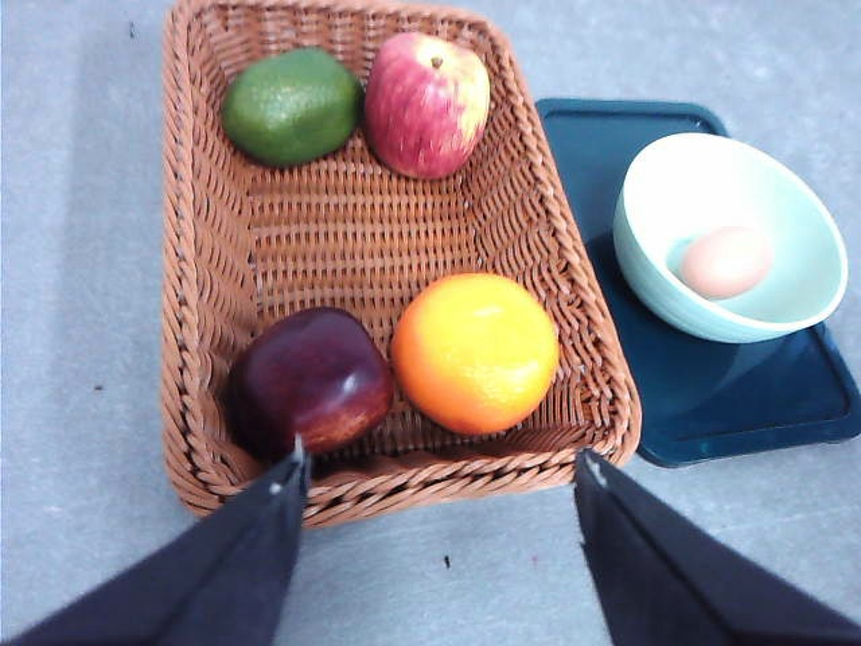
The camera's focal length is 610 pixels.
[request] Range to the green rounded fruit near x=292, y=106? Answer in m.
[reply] I'd estimate 0.321 meters.
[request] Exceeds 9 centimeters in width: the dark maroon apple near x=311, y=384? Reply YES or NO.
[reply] NO
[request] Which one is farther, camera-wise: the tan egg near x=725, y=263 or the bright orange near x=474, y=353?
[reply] Farther: the tan egg
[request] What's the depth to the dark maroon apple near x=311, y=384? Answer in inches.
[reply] The camera is 9.4 inches from the dark maroon apple near x=311, y=384.
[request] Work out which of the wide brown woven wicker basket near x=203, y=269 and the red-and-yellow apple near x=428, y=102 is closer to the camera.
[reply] Going with the wide brown woven wicker basket.
